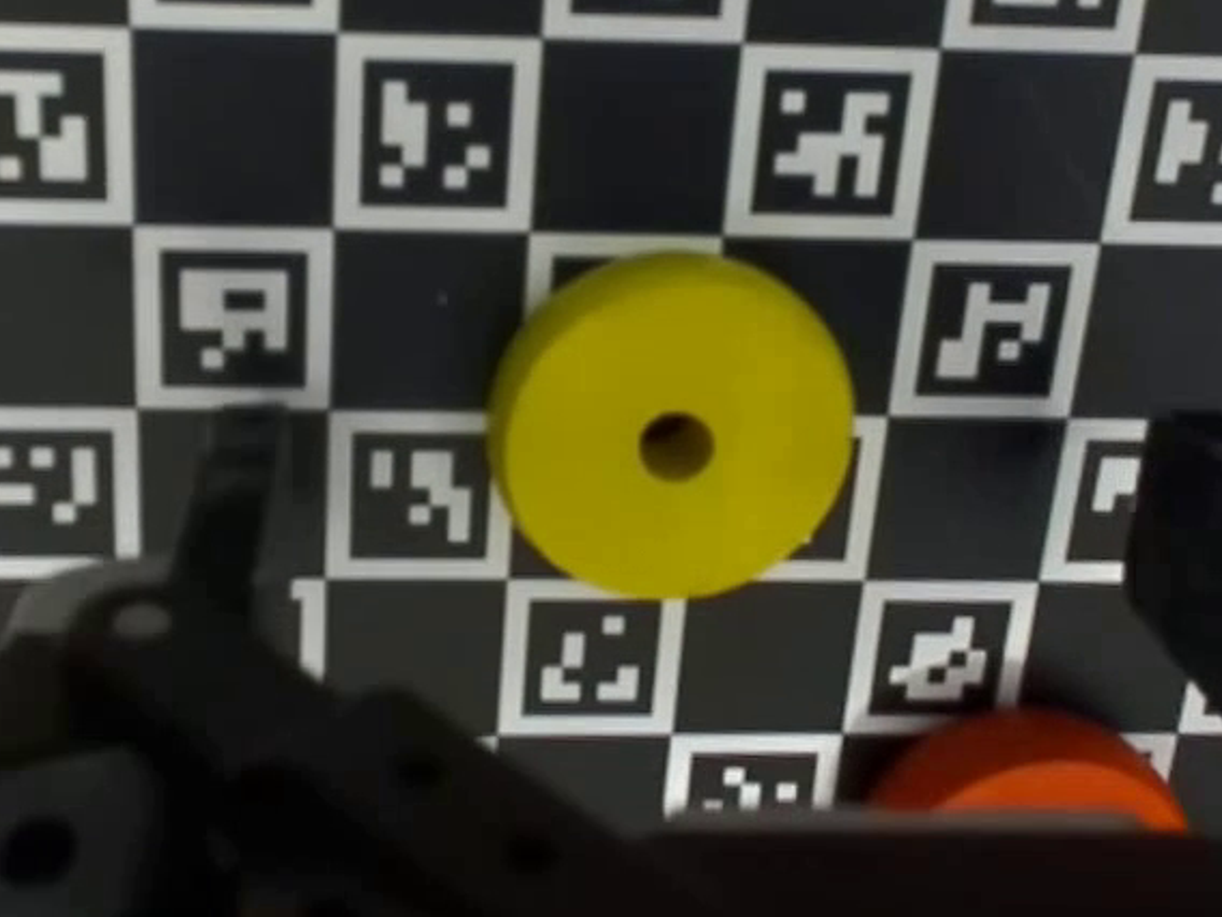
Which vertical edge of the picture, right or left, is furthest from the orange block at [1027, 765]?
(a) left
(b) right
(a) left
A mislabeled point sits on the yellow block at [607, 433] although it was supposed to mark the orange block at [1027, 765]. Is the mistake an offset to the right or left?
(a) left
(b) right
(a) left
With a dark bar growing down from the image's top, would the orange block at [1027, 765] stay uncovered longer than the yellow block at [607, 433]?
(a) no
(b) yes
(b) yes
